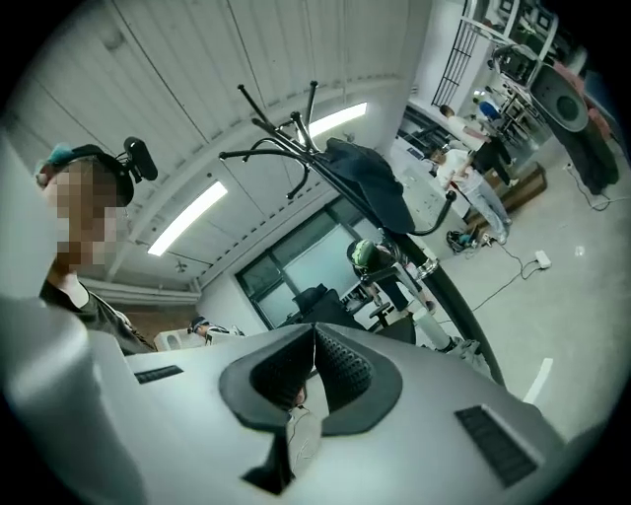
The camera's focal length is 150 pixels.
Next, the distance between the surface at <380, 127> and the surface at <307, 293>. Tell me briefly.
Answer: Best guess: 3.57 metres.
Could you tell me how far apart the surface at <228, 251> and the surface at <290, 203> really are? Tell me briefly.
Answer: About 1.63 metres.
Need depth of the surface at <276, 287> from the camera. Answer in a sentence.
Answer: I'd say 3.04 metres.
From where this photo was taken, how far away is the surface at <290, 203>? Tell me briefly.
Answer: Somewhere near 3.02 metres.
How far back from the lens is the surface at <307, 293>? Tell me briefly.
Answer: Roughly 1.40 metres.
